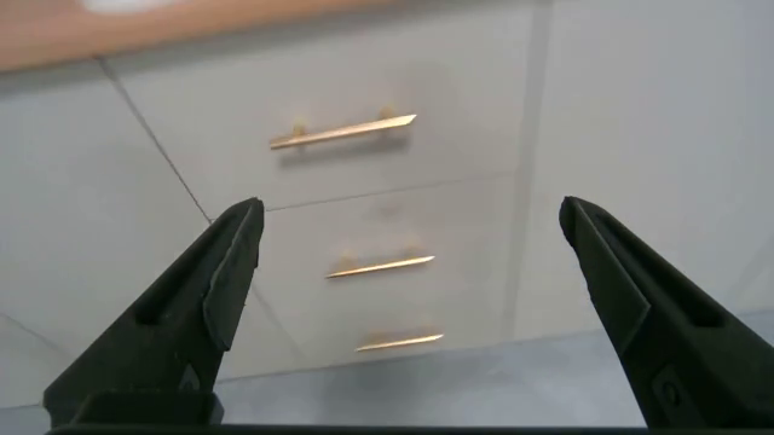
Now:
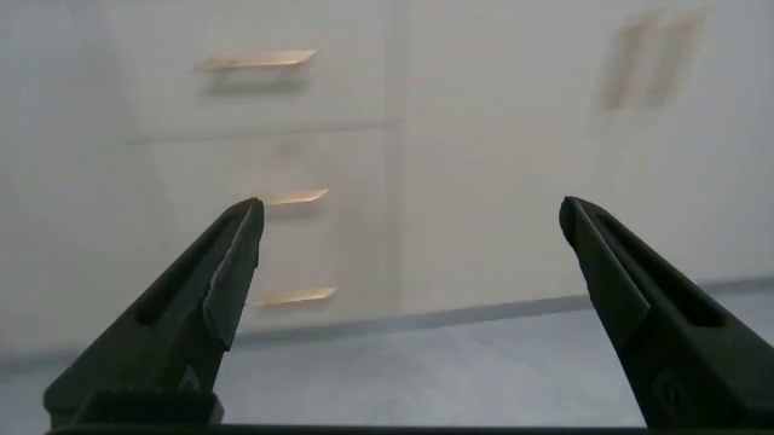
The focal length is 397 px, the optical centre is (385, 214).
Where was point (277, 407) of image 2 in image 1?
out of view
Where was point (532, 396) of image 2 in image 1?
out of view
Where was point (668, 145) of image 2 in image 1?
out of view
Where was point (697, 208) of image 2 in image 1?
out of view
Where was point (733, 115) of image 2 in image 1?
out of view
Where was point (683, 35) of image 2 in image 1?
out of view
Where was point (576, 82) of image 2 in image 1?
out of view
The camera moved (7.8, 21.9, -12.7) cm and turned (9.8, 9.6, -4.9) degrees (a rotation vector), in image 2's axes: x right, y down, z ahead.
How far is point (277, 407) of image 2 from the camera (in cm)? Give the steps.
Same point in image 1: out of view, so can't triangulate
Depth by eye ≈ 79.6 cm
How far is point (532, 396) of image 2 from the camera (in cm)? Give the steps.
Same point in image 1: out of view, so can't triangulate
Depth by eye ≈ 80.7 cm
